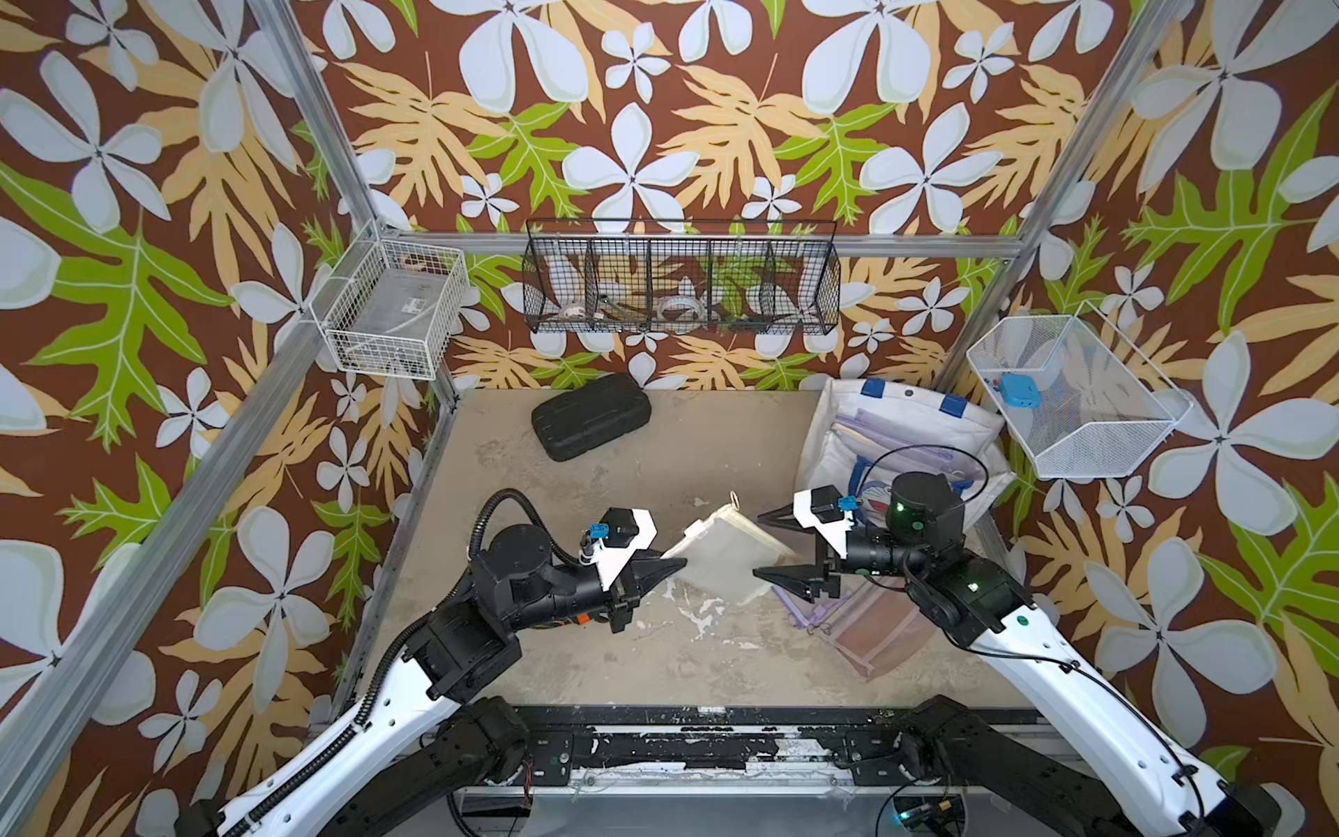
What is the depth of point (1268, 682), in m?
0.565
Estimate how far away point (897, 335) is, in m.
1.147
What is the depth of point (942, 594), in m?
0.522
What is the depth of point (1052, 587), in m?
0.902
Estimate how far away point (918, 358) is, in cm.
119.0
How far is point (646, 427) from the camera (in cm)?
117.5
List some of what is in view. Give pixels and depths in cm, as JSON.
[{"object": "small blue object", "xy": [1017, 390], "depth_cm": 87.3}, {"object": "white hexagonal mesh basket", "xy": [1102, 411], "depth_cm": 78.7}, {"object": "black hard zipper case", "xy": [618, 403], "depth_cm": 114.3}]
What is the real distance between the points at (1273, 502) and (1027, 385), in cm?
36.3
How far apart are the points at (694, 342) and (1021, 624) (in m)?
0.828
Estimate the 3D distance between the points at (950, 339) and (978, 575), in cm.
79.3
